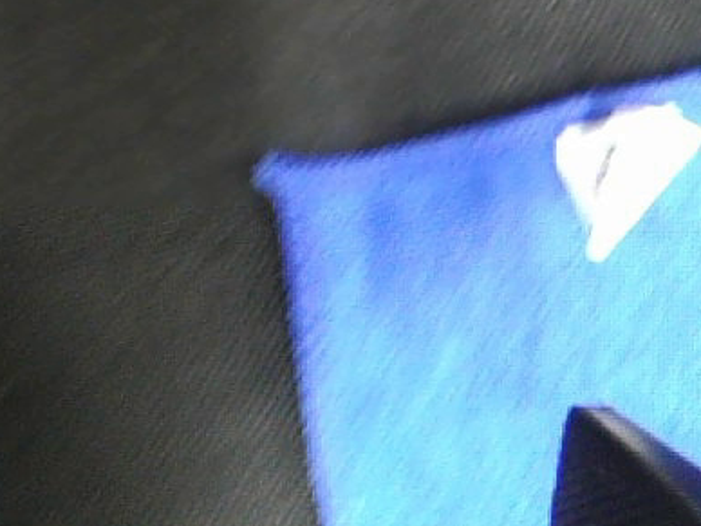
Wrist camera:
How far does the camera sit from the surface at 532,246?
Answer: About 18.2 cm.
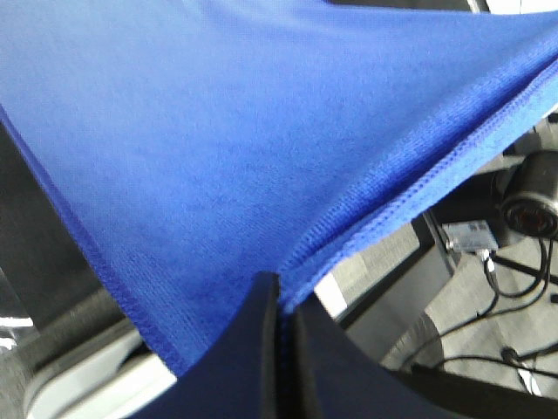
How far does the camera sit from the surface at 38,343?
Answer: About 35.4 cm.
